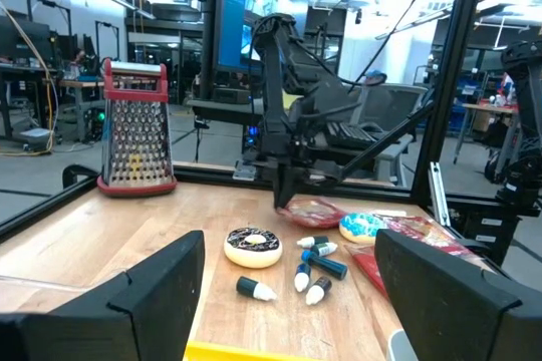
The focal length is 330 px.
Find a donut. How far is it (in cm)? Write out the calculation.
Position in the image: (252, 245)
Opposite edges: (224, 248), (281, 248)
Size in pixels = 281 − 224 = 57 px
Real size ≈ 7.9 cm
Distance from the camera = focal length × real size / size in pixels = 330 × 7.9 / 57 = 45.7 cm
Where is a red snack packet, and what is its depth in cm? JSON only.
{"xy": [310, 212], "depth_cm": 60.9}
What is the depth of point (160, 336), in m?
0.07
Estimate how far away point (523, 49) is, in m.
0.66
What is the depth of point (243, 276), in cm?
39.5
